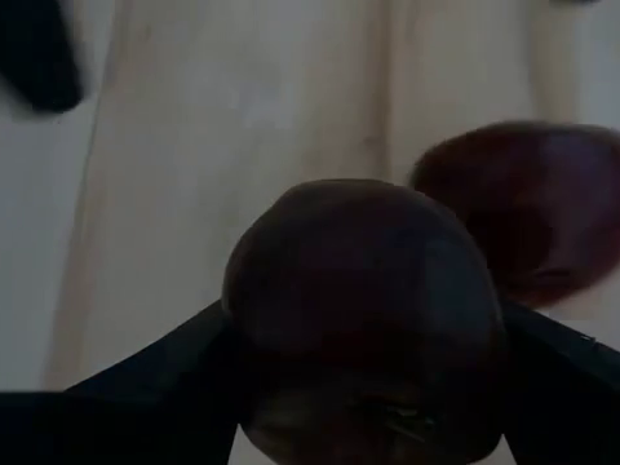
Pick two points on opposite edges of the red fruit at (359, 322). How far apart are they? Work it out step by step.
Physical size ≈ 4.9 cm
Endpoints: (234, 322), (501, 322)
Size in pixels = 501 - 234 = 267 px
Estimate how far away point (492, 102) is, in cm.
19.6
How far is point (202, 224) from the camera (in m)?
0.182
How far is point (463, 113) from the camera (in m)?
0.195
